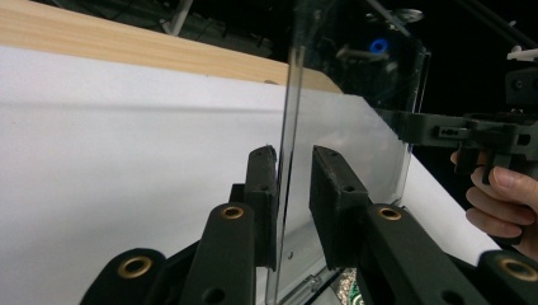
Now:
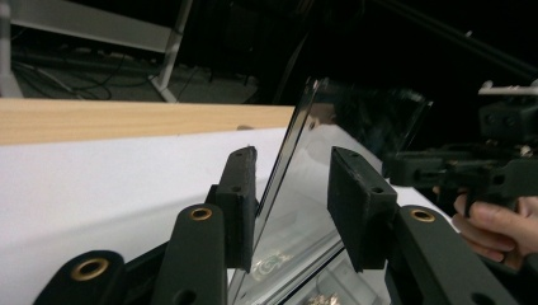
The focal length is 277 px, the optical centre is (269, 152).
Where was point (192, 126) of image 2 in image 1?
[217, 70]
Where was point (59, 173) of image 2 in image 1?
[74, 91]
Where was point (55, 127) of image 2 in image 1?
[68, 41]
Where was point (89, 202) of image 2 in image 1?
[108, 131]
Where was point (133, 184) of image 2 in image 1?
[158, 120]
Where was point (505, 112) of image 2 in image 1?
moved
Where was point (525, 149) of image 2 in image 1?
out of view
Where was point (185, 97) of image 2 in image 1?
hidden
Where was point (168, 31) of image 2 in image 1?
out of view
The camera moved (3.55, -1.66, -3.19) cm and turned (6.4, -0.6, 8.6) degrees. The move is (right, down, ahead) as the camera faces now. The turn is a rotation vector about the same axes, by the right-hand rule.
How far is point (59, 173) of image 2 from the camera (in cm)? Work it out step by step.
In image 1: (74, 91)
Lens distortion: small
Corrected for the turn = (74, 91) rotated by (-6.4, 0.6, -8.6) degrees = (76, 152)
Shift in y = 152 - 173 = -21 px
Pixels from centre = 152 - 152 = 0 px
Depth = (focal length · move down - pixels from centre · move ahead) / shift = (277 · (-1.66) - 0 · (-3.19)) / (-21) = (-459.82 - 0) / (-21) = -459.82 / (-21) = 21.9 cm
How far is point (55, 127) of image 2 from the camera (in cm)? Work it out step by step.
In image 1: (68, 41)
Lens distortion: small
Corrected for the turn = (68, 41) rotated by (-6.4, 0.6, -8.6) degrees = (67, 105)
Shift in y = 105 - 127 = -22 px
Pixels from centre = 105 - 152 = -47 px
Depth = (focal length · move down - pixels from centre · move ahead) / shift = (277 · (-1.66) - (-47) · (-3.19)) / (-22) = (-459.82 - 149.93) / (-22) = -609.75 / (-22) = 27.7 cm
